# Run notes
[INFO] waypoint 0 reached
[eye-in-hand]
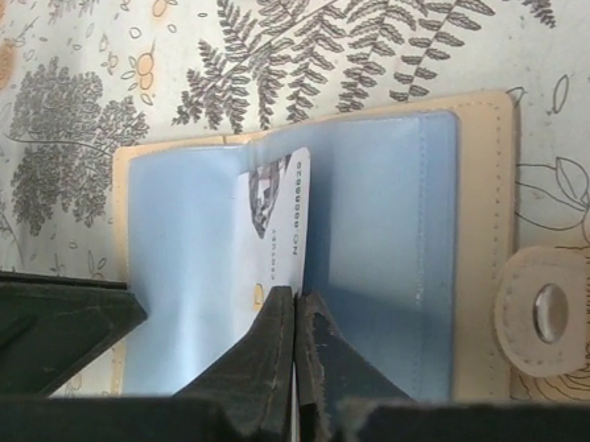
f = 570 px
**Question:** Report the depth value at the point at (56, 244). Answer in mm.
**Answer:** 274 millimeters

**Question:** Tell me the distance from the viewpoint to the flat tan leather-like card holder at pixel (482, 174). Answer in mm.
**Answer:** 143 millimeters

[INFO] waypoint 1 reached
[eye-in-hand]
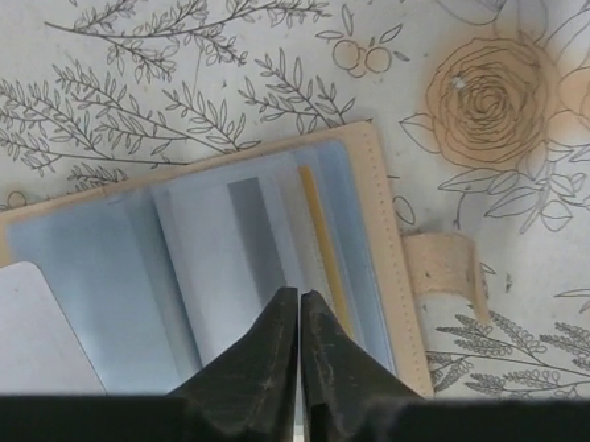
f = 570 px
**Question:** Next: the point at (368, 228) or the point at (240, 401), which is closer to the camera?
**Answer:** the point at (240, 401)

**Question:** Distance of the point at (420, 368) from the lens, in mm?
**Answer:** 197 millimeters

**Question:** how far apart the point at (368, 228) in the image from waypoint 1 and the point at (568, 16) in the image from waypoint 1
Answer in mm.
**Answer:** 88 millimeters

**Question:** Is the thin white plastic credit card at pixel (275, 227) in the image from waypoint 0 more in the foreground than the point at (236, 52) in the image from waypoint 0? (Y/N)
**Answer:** Y

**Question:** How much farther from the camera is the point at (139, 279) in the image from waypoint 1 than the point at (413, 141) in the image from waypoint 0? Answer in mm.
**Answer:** 63 millimeters

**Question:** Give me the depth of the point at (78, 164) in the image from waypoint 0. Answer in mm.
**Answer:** 267 millimeters

